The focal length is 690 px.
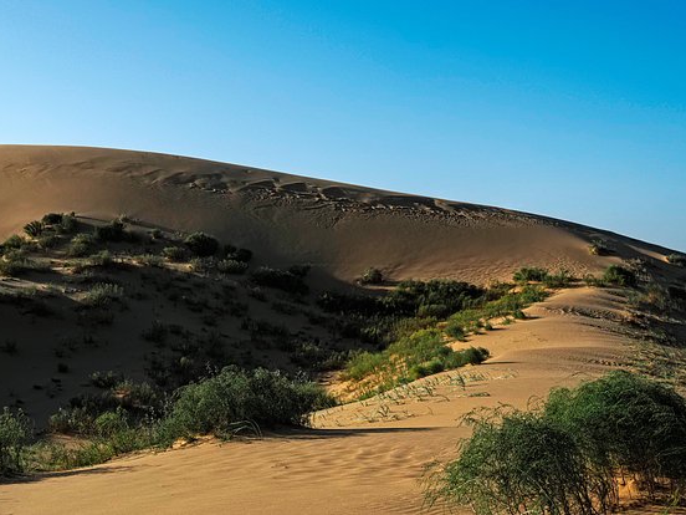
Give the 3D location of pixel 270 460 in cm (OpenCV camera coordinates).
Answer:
(-81, 225, 768)

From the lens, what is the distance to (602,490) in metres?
5.12

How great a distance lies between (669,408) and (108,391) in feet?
39.5

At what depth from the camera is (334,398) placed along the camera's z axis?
15375 millimetres

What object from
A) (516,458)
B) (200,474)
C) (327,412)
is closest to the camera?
(516,458)

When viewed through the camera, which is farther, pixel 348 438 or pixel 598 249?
pixel 598 249

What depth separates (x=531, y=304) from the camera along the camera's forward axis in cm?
2417

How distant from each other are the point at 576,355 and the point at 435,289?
15.0 meters

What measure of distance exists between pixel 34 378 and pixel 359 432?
9557 millimetres

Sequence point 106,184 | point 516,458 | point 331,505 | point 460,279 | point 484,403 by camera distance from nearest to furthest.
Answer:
1. point 516,458
2. point 331,505
3. point 484,403
4. point 460,279
5. point 106,184

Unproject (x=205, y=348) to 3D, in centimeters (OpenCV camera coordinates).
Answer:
(-382, 254, 1929)

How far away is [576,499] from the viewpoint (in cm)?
479

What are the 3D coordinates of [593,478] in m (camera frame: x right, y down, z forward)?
(1.92, 1.69, 5.26)

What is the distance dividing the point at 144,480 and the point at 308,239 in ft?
99.0

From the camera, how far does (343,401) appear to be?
51.1 ft

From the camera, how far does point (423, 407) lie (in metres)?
11.7

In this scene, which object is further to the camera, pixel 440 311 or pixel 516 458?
pixel 440 311

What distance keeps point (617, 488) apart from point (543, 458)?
1.43m

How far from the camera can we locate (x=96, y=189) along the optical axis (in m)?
39.9

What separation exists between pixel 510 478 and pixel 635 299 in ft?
73.2

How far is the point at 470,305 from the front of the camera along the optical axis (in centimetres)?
2780

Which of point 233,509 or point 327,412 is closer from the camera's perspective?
point 233,509

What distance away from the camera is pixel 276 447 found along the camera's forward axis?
27.7ft
